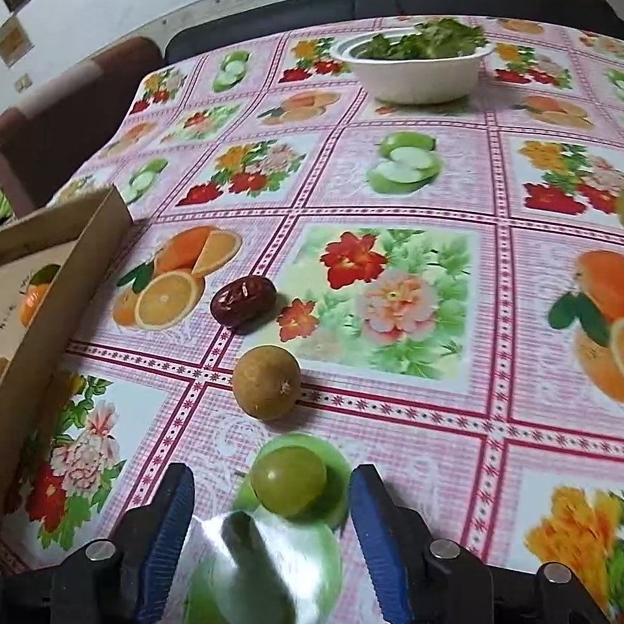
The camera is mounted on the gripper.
Is the dull brown round fruit at (267,381) under 1 centimeter wide? Answer in JSON.

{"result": false}

To get the small smooth green fruit at (289,480) to the dark red wrinkled date at (243,303), which way does it have to go in the frame: down or up? Answer in JSON.

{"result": "up"}

Against the small smooth green fruit at (289,480), is the dark red wrinkled date at (243,303) nearer to or farther from the camera? Reply closer or farther. Answer in JSON.

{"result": "farther"}

If someone slid the small smooth green fruit at (289,480) over to the dull brown round fruit at (267,381), would it travel up or down in the frame? Answer in JSON.

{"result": "up"}

